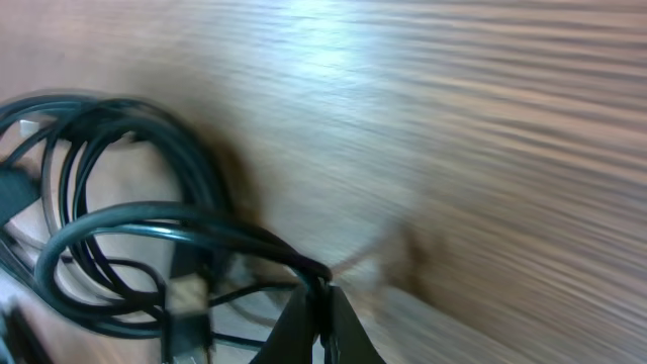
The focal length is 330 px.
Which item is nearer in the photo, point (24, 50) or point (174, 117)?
point (174, 117)

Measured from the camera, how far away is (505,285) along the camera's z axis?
84mm

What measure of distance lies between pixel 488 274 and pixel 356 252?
40mm

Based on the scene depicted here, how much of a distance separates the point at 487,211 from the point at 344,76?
0.057 metres

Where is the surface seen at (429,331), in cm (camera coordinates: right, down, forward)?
(3.2, 4.5, 9.7)

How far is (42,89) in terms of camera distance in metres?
0.258

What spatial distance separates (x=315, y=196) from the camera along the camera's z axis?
115mm

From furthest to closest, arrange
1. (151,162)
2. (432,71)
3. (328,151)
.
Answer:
(151,162)
(328,151)
(432,71)

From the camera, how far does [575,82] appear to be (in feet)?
0.231

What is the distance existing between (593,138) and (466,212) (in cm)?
3.2

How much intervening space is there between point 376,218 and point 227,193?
0.068 meters

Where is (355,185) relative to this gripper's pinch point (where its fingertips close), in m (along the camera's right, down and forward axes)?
(0.011, -0.033, 0.011)

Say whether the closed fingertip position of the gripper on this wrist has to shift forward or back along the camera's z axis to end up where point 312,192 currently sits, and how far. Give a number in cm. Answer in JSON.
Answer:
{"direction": "forward", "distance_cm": 2.1}

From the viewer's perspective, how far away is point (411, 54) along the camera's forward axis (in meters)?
0.090

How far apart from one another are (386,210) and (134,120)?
11.7cm

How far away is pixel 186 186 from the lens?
141mm

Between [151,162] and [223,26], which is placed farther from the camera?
[151,162]

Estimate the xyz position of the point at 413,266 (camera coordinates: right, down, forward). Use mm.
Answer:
(28, 25, 97)

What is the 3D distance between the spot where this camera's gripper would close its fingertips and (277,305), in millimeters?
48

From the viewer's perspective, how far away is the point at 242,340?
15.2cm

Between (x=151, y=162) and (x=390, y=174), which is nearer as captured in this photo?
(x=390, y=174)

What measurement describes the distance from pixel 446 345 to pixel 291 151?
7.9 cm

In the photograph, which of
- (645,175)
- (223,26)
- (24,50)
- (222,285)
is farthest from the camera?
(24,50)

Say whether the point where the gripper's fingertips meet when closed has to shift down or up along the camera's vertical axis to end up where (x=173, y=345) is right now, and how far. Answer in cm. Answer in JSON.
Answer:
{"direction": "down", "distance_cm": 2.5}

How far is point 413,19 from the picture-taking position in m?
0.088

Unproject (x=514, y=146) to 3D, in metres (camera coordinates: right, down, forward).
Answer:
(0.047, -0.008, 0.079)

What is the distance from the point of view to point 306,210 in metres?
0.118
